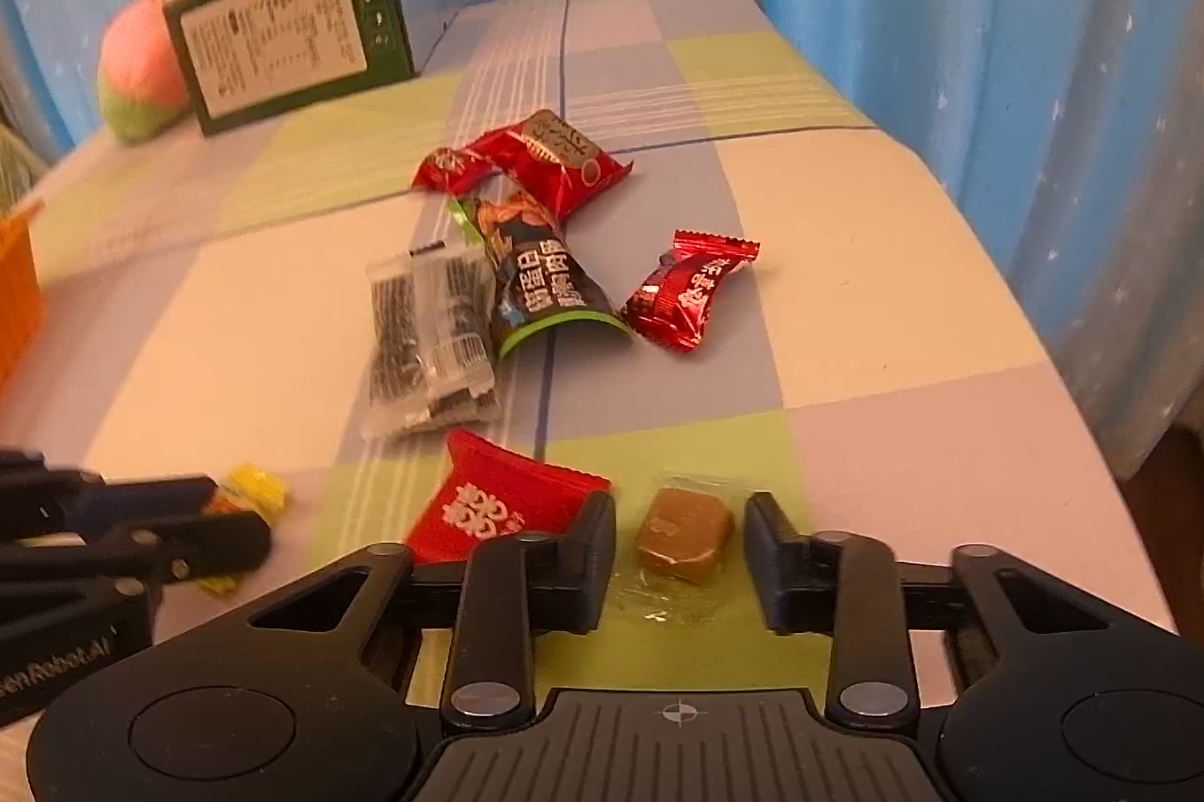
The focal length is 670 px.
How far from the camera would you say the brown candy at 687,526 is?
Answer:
16.6 centimeters.
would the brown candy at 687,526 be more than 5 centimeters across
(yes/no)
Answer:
No.
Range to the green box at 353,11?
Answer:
40.1 centimeters.
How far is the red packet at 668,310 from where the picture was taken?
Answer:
22.4 centimeters.
